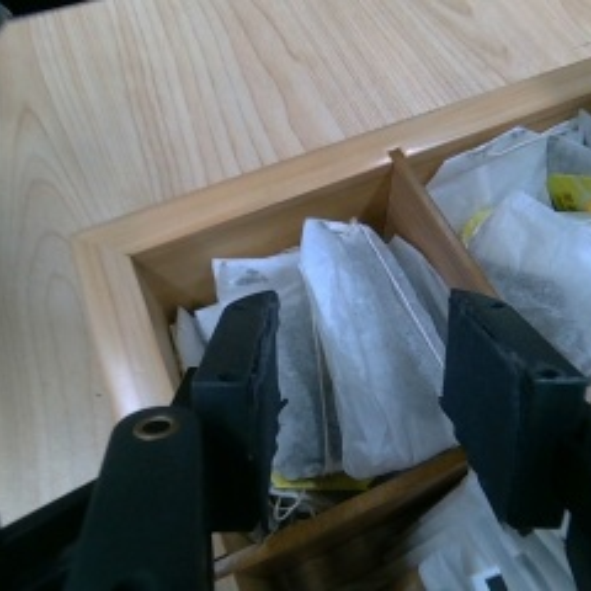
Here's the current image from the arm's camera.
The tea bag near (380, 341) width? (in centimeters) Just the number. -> 2.6
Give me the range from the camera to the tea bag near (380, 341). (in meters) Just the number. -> 0.115
